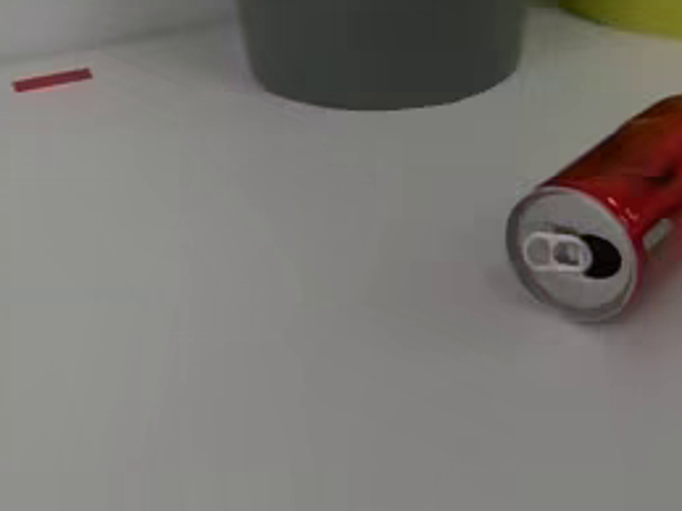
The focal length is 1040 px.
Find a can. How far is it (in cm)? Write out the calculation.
Location: (593, 235)
Opposite edges: (593, 149), (676, 262)
Size in the image = √((676 − 593)² + (262 − 149)²) = 140 px
Real size ≈ 5.0 cm
Depth = focal length × real size ÷ size in the image = 1040 × 5.0 ÷ 140 = 37.1 cm
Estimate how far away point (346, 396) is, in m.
0.35
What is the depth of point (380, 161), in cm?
49.4
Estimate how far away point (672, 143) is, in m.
0.38
